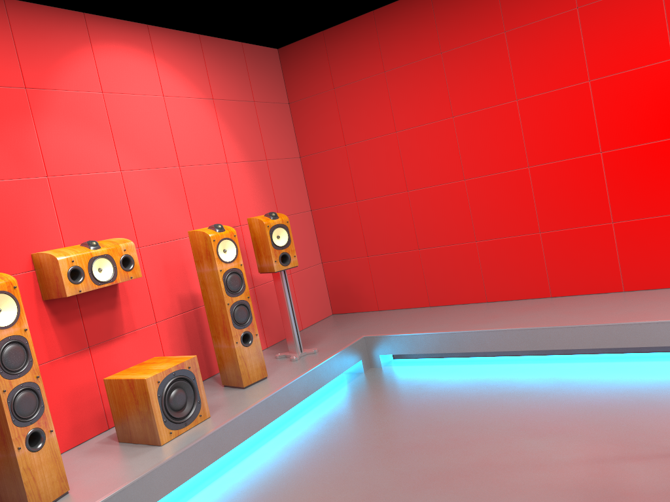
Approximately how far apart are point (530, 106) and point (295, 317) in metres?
2.30

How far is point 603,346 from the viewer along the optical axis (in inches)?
138

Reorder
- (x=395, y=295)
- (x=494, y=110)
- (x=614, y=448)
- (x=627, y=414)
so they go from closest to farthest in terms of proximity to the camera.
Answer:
(x=614, y=448)
(x=627, y=414)
(x=494, y=110)
(x=395, y=295)

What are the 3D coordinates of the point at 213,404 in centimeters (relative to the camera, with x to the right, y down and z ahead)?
(-72, 92, 346)

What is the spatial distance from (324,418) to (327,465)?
0.65 meters

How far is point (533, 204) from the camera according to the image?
4.34m

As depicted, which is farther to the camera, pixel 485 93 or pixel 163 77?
pixel 485 93

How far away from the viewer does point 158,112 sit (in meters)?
4.01

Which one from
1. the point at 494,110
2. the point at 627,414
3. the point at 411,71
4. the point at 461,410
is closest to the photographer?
the point at 627,414

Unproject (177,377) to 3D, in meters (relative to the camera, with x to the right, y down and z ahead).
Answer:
(-0.83, 0.67, 3.08)

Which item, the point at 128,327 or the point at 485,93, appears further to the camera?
the point at 485,93

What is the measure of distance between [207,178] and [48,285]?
1.54 meters

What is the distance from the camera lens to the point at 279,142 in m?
5.12

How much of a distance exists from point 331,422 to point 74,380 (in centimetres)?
149

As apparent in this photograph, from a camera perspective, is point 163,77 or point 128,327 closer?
point 128,327

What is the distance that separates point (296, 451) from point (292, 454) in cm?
3

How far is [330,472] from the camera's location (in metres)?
2.83

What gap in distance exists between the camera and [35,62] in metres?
3.30

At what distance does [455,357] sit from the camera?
4.24m

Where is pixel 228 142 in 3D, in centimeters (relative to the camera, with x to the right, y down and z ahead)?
(-84, -86, 456)

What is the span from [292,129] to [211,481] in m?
3.27

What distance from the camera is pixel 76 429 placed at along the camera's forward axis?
127 inches

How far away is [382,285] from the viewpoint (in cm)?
515
